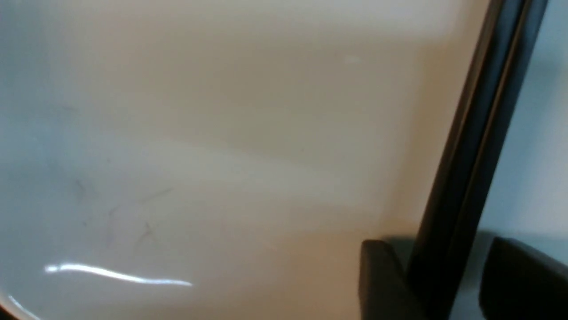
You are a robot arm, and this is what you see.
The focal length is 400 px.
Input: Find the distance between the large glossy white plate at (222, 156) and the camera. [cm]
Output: 11.2
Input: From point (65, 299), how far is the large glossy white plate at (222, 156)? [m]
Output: 0.069
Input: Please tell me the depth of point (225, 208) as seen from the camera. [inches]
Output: 4.6
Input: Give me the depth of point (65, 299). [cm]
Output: 12.6
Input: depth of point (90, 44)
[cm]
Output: 10.0
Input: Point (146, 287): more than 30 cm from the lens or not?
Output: no
